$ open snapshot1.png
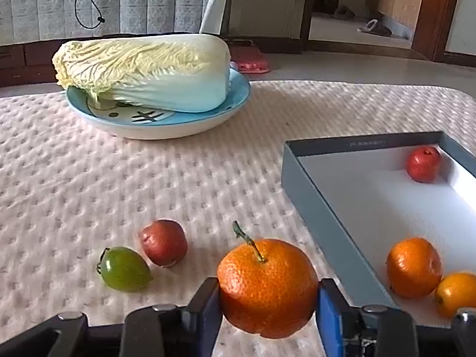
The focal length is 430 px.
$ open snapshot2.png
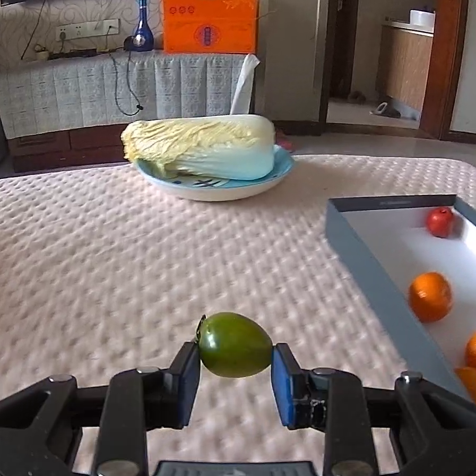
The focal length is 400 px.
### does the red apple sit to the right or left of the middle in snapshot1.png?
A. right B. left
B.

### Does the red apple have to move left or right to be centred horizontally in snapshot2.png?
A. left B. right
A.

